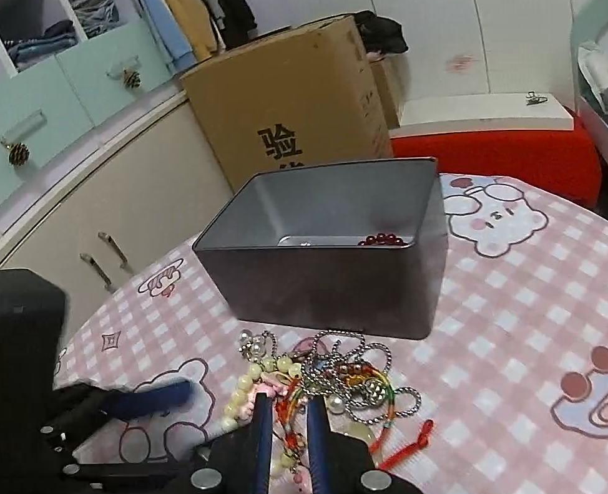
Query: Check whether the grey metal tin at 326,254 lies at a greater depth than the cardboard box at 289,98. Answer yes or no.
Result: No
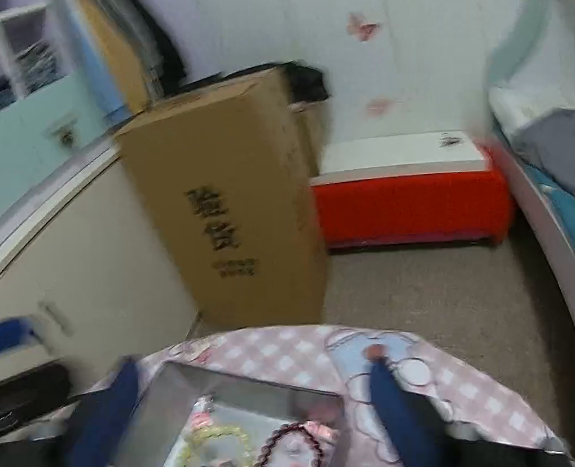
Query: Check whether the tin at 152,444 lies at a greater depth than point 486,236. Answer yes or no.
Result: No
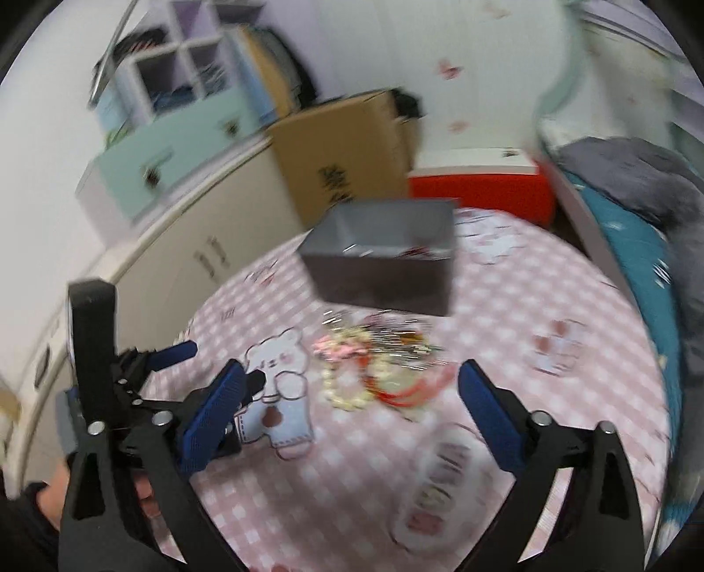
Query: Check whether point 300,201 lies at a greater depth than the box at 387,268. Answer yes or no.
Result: Yes
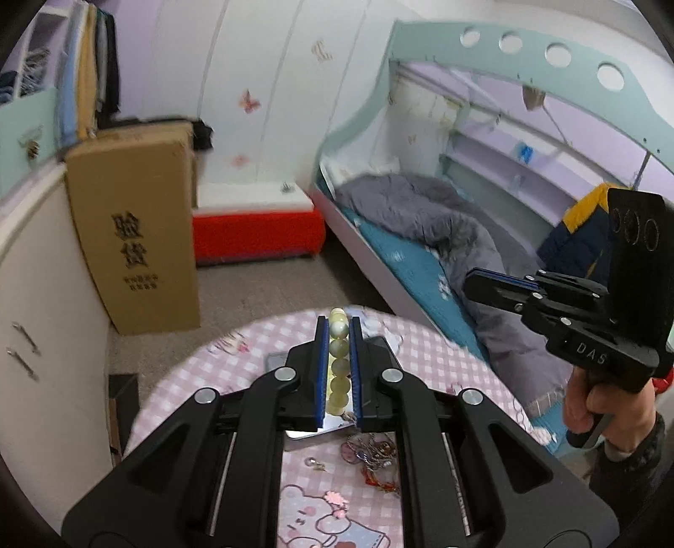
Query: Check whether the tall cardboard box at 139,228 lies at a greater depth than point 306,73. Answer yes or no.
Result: No
